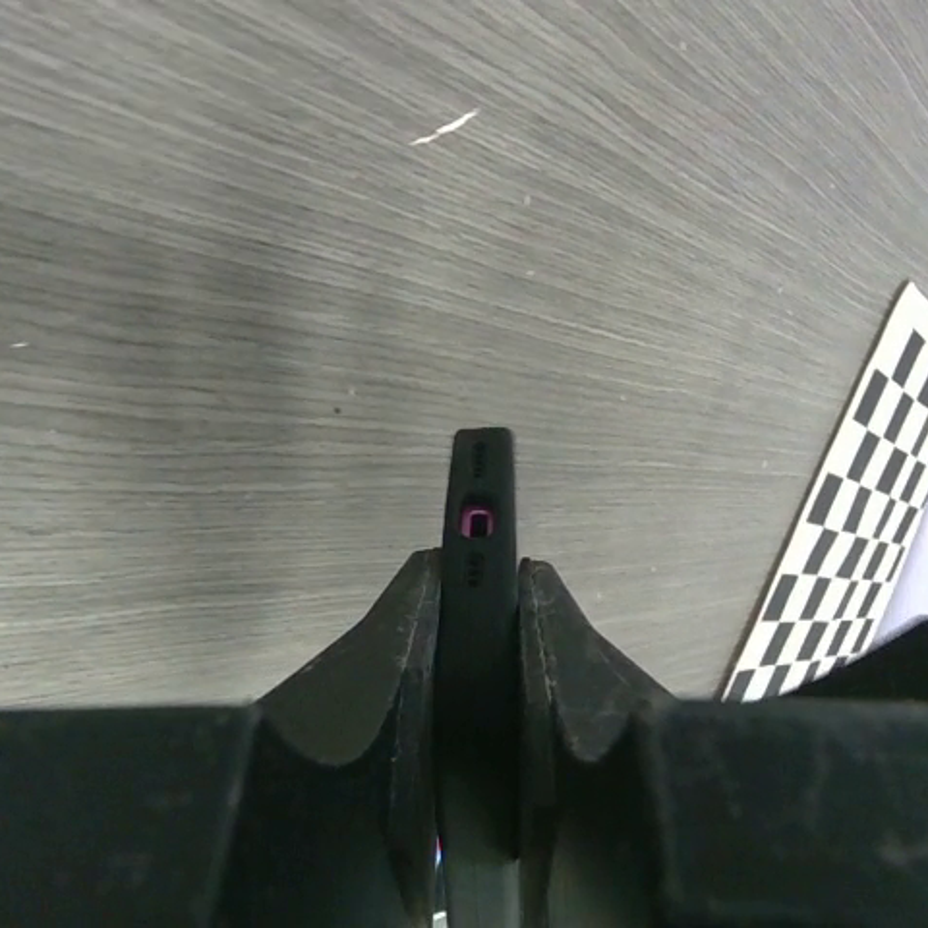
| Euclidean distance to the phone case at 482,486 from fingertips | 2.2 cm. |
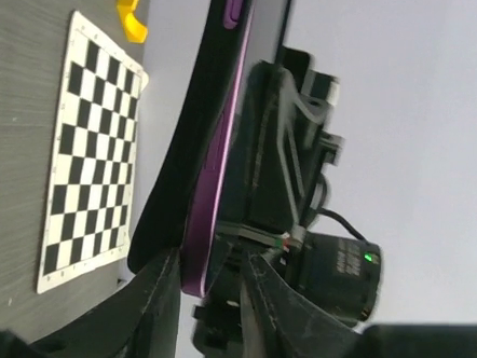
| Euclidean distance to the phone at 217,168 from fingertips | 2.9 cm. |
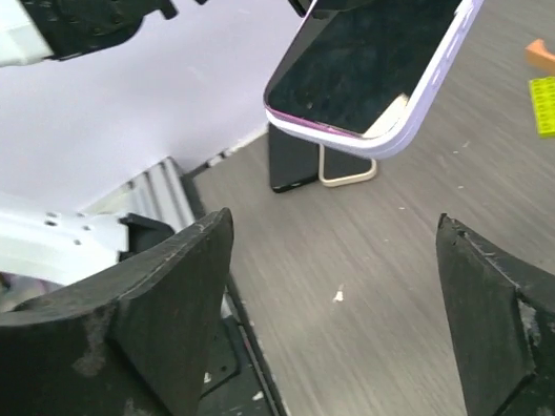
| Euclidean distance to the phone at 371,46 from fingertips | 7.8 cm. |
